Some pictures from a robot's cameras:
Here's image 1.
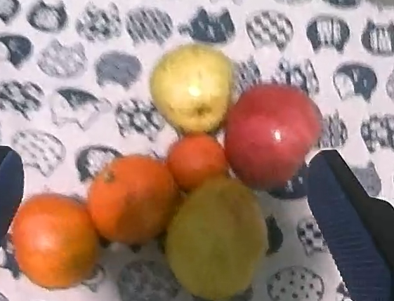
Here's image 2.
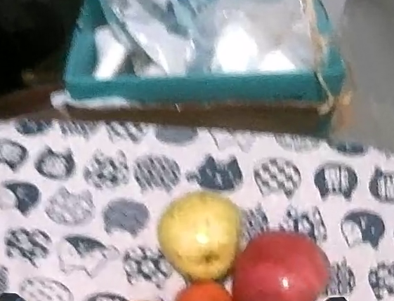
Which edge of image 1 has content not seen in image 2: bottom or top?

bottom

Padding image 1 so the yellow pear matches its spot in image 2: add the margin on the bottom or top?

top

